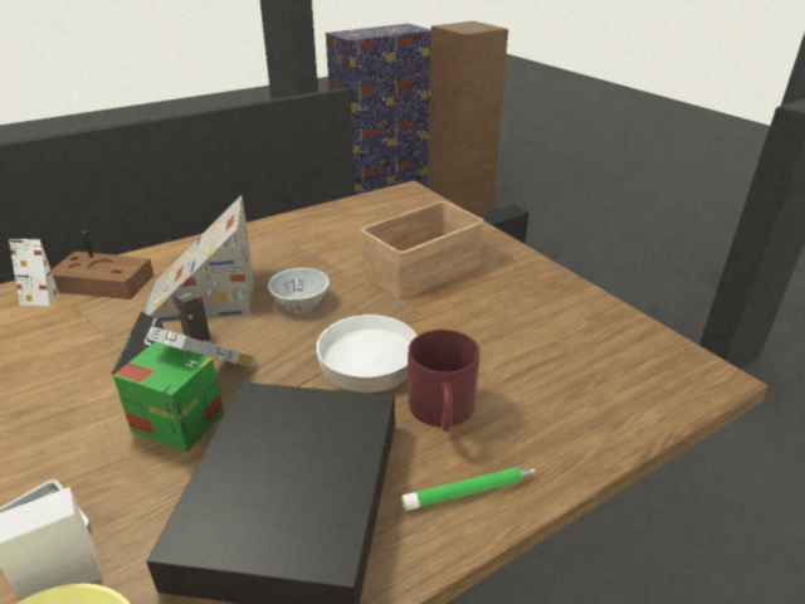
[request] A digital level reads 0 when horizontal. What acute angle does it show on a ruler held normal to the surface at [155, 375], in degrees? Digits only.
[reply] 90
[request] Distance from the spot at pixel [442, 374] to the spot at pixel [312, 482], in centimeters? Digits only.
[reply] 18.1
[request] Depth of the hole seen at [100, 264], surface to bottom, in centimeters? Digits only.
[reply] 0.6
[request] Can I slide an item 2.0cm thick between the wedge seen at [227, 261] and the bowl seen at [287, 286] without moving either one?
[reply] yes
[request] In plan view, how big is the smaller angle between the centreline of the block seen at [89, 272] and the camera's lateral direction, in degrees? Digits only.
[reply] 10
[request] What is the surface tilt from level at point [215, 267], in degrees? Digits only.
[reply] 90
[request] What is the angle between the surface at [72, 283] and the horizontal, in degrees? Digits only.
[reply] 89
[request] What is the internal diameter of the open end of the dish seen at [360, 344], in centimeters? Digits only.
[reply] 12.9
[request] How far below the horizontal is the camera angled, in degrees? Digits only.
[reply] 33
